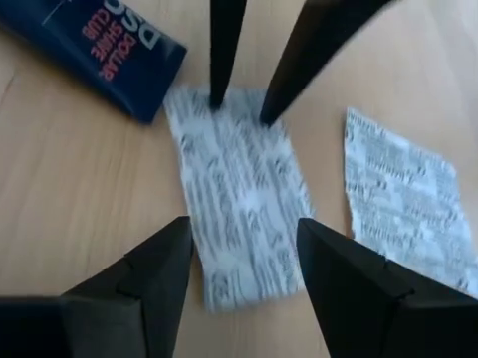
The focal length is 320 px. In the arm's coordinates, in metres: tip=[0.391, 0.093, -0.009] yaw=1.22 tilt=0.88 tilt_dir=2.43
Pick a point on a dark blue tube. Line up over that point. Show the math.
Dark blue tube: pixel (91, 33)
Going straight down, the gripper lands at: (235, 239)
Gap right in the image ≈ -0.061 m
Gap up in the image ≈ 0.063 m
Image right, in the arm's axes = (cos(yaw), sin(yaw)) = (cos(1.22), sin(1.22)) = (0.344, 0.939)
Image up, in the arm's axes = (-sin(yaw), cos(yaw)) = (-0.939, 0.344)
Move = gap right * image right + gap up * image up = -0.061 * (0.344, 0.939) + 0.063 * (-0.939, 0.344) = (-0.080, -0.036) m
Target = tip + move = (0.391, 0.093) + (-0.080, -0.036) = (0.311, 0.057) m
Length of the move = sqrt((-0.080)^2 + (-0.036)^2) = 0.088 m
Already lined up (within 0.02 m)? 0.088 >= 0.02, so no
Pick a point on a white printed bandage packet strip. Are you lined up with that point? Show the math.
White printed bandage packet strip: pixel (241, 175)
Going straight down, the gripper lands at: (235, 239)
Gap right in the image ≈ 0.003 m
Gap up in the image ≈ 0.026 m
Image right, in the arm's axes = (cos(yaw), sin(yaw)) = (cos(1.22), sin(1.22)) = (0.344, 0.939)
Image up, in the arm's axes = (-sin(yaw), cos(yaw)) = (-0.939, 0.344)
Move = gap right * image right + gap up * image up = 0.003 * (0.344, 0.939) + 0.026 * (-0.939, 0.344) = (-0.023, 0.012) m
Target = tip + move = (0.391, 0.093) + (-0.023, 0.012) = (0.368, 0.105) m
Length of the move = sqrt((-0.023)^2 + 0.012^2) = 0.026 m
Lined up (within 0.02 m)? 0.026 >= 0.02, so no
